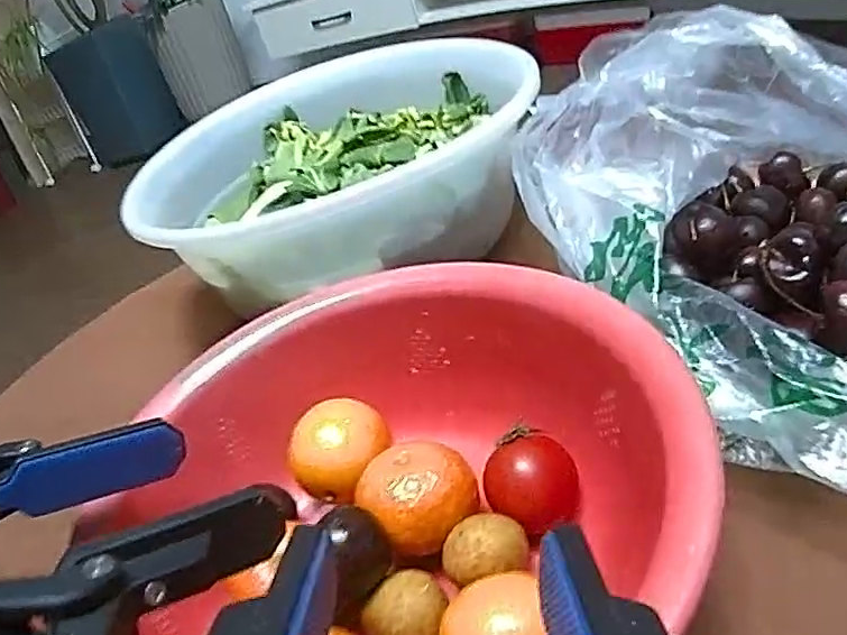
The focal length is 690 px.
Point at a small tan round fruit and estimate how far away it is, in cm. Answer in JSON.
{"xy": [485, 545], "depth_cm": 19.6}
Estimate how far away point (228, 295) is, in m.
0.337
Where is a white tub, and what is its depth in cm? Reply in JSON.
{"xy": [441, 206], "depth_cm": 30.0}
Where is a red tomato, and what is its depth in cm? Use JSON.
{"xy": [528, 480], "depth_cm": 21.1}
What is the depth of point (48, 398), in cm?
38.0
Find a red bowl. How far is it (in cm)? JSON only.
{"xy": [460, 353], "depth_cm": 25.8}
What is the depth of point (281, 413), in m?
0.261
